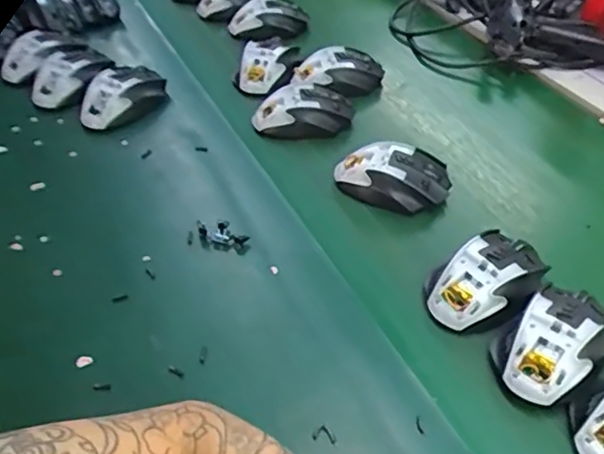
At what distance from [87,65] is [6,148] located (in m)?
0.143

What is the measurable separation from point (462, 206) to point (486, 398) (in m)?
0.206

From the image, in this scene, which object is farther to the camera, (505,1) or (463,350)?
(505,1)

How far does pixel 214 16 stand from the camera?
3.094 ft

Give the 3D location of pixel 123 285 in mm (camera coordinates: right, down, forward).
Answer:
(-158, 52, 530)

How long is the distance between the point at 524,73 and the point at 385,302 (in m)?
0.442

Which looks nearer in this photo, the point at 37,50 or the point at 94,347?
the point at 94,347

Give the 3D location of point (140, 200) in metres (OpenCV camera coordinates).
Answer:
(-0.163, -0.027, 0.605)

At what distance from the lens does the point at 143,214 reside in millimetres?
589

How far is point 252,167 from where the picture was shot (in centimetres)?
66.8

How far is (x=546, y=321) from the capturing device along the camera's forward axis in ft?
1.511

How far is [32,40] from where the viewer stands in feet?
2.598

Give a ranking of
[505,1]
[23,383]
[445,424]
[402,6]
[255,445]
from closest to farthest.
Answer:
1. [255,445]
2. [445,424]
3. [23,383]
4. [505,1]
5. [402,6]

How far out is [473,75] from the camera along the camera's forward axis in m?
0.813

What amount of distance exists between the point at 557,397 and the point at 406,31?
23.98 inches

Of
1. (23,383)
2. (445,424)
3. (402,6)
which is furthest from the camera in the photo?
(402,6)

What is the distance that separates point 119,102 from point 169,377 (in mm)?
364

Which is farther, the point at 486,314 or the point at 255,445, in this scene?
the point at 486,314

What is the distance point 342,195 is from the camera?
0.634m

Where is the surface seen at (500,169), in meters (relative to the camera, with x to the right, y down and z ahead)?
(0.219, -0.063, 0.662)

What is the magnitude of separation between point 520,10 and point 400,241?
41.0 cm

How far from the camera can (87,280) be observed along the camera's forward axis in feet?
1.761

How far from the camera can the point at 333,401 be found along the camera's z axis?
1.477ft
